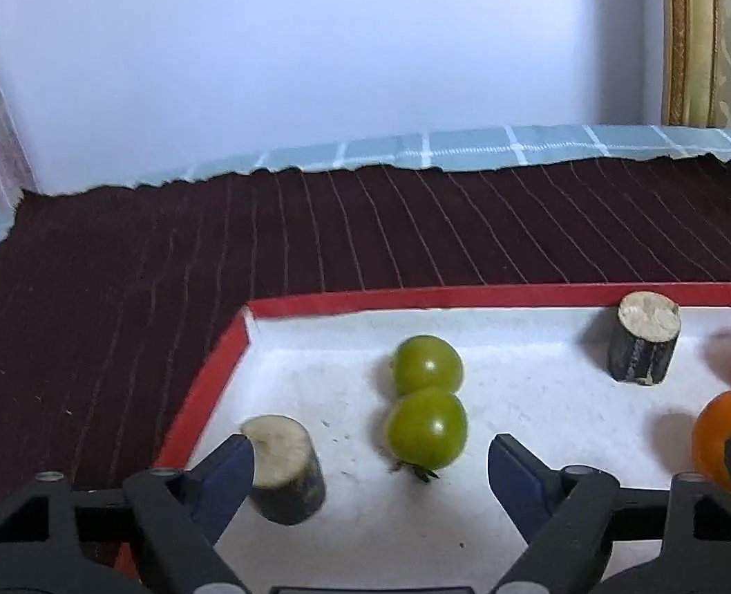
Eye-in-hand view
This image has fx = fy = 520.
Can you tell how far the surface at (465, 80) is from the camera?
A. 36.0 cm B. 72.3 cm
B.
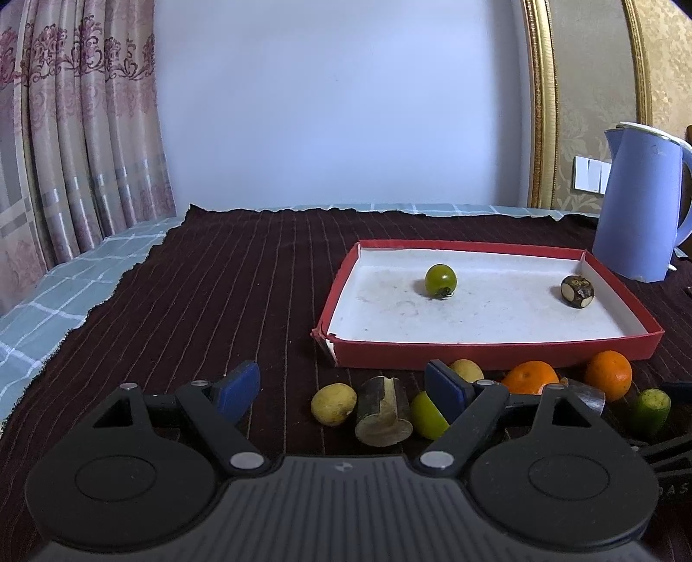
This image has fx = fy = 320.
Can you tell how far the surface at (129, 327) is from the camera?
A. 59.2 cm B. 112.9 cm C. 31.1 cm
C.
